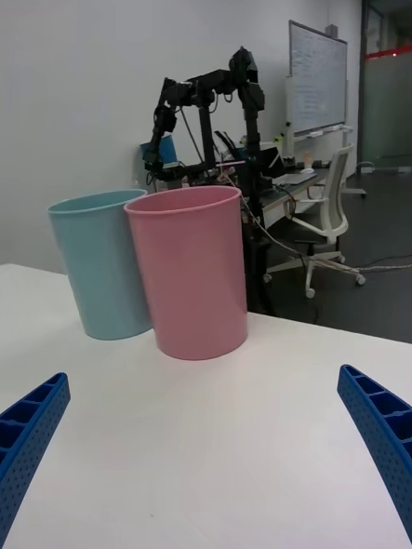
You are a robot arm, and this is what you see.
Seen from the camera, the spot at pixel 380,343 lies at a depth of 51.3 centimeters.
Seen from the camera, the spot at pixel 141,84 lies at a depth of 214.6 centimeters.
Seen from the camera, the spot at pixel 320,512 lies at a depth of 30.4 centimeters.
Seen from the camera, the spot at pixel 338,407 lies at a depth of 41.2 centimeters.
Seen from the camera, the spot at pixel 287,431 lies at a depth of 38.8 centimeters.
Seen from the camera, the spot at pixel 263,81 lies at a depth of 333.3 centimeters.
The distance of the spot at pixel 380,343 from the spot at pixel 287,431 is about 21.3 centimeters.
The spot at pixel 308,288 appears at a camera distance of 242.1 centimeters.
